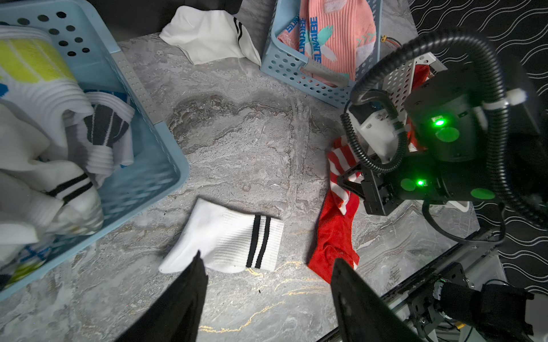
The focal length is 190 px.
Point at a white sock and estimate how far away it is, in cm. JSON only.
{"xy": [227, 234], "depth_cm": 27.5}
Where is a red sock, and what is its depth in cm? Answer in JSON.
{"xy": [341, 202], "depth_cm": 34.2}
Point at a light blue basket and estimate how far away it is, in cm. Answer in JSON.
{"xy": [139, 184], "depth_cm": 24.9}
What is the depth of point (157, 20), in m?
0.272
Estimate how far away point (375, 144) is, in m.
0.213
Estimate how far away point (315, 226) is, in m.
0.341
